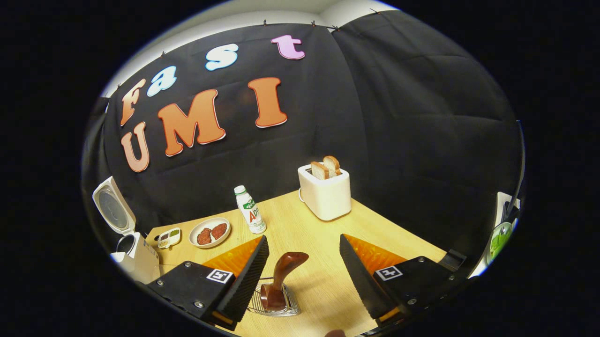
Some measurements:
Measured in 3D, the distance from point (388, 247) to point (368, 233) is 3.2 in.
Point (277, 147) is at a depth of 27.6 in.
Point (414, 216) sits 24.7 in from the camera.
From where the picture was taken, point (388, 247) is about 11.3 in away.
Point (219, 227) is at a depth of 19.4 in.
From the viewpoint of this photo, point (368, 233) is 14.1 in away.
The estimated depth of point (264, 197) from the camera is 29.7 in.
